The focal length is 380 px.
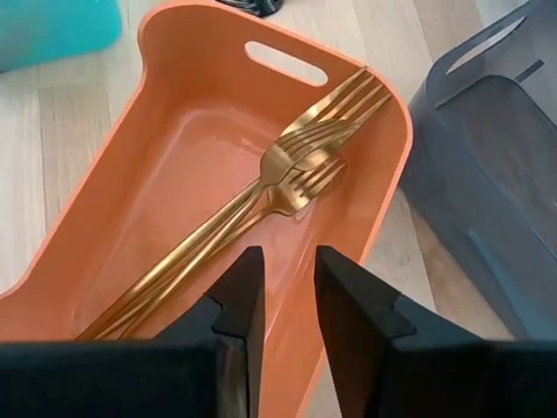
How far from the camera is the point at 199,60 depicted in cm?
21.5

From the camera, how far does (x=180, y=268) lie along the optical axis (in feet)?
0.684

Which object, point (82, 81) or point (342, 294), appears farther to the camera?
point (82, 81)

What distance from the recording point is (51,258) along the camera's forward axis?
18.2 centimetres

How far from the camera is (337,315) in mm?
88

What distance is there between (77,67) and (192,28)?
0.114 m

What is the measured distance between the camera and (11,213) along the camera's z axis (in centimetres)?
22.6

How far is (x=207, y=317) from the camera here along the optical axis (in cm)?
6.6

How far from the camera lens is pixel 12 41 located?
0.222 m

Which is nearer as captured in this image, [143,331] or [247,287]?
[247,287]

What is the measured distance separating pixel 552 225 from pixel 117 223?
0.284 meters

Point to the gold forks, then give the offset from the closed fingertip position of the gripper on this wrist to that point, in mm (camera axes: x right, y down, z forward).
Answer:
(287,164), offset (2, -41, 81)

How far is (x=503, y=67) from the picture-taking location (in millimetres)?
289

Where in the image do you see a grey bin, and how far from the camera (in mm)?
(507, 152), 273 mm

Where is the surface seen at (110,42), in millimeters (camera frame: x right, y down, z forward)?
(-118, -117, 255)

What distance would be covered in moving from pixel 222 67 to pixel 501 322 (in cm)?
23.3

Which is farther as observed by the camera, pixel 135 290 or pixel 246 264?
pixel 135 290

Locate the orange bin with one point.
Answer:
(172, 70)

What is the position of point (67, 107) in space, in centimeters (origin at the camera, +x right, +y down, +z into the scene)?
(-14.4, -7.0, 24.6)

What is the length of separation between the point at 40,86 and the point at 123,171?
0.337 feet
